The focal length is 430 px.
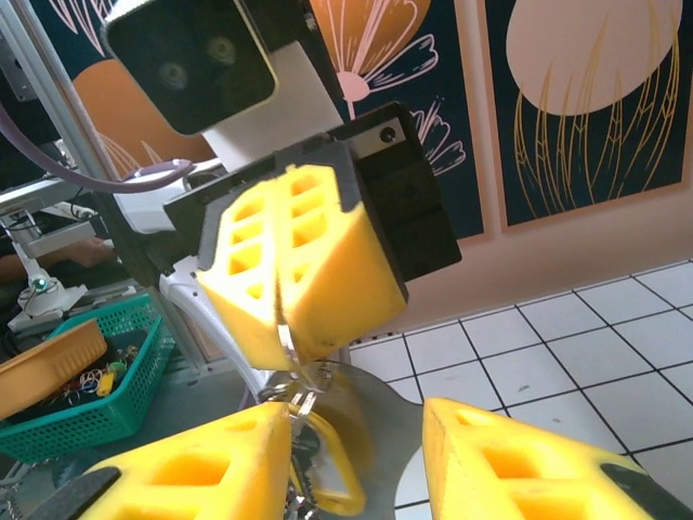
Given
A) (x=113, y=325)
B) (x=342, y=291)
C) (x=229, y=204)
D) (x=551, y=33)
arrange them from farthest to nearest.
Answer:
(x=113, y=325)
(x=551, y=33)
(x=229, y=204)
(x=342, y=291)

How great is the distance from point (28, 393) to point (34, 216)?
0.341 metres

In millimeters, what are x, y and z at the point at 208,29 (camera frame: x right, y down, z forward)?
(-42, -72, 129)

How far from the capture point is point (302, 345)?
98 mm

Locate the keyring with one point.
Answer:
(284, 328)

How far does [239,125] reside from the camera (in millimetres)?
158

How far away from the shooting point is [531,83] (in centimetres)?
65.7

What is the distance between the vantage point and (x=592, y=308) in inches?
26.82

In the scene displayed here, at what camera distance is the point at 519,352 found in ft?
2.106

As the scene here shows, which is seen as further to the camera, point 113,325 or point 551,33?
point 113,325

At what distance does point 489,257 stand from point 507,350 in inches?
7.55

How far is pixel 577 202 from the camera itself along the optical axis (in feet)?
2.445

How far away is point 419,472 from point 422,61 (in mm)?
567

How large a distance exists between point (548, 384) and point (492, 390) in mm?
74

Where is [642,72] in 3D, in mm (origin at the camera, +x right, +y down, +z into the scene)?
(461, -299, 658)

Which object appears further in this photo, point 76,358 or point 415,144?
point 76,358

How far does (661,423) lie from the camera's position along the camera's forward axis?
0.486 metres

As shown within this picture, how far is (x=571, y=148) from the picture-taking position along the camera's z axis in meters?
0.705
